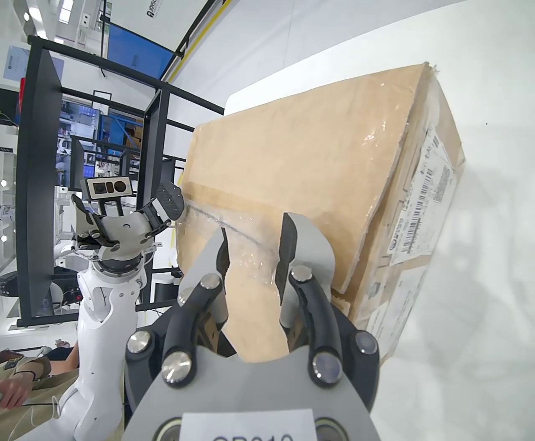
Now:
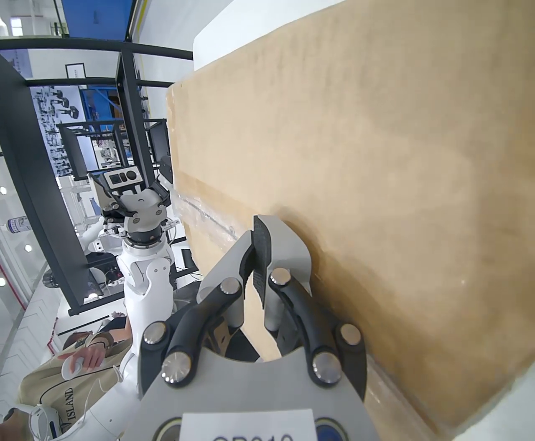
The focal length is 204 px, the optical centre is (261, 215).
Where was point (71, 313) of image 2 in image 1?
[19, 324]
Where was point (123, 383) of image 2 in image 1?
[60, 419]
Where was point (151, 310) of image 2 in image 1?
[118, 335]
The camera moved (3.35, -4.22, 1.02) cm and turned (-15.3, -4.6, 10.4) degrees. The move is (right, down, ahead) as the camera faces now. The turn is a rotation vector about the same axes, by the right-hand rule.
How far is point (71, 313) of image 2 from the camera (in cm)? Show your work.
Match in image 1: (19, 324)
Lens distortion: too large to triangulate
Depth ≈ 59.4 cm
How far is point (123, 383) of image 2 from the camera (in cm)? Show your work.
Match in image 1: (60, 419)
Lens distortion: too large to triangulate
Depth ≈ 42.4 cm
